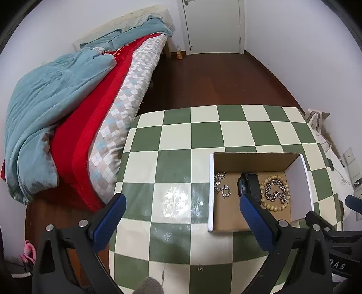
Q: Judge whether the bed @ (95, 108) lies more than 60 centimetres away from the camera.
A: No
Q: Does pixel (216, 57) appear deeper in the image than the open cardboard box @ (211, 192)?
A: Yes
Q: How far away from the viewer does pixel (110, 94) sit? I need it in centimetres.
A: 45.7 centimetres
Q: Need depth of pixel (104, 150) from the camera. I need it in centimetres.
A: 34.1 centimetres
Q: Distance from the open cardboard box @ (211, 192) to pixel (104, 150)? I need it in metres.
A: 0.306 metres
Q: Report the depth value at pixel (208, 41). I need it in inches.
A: 62.4 inches
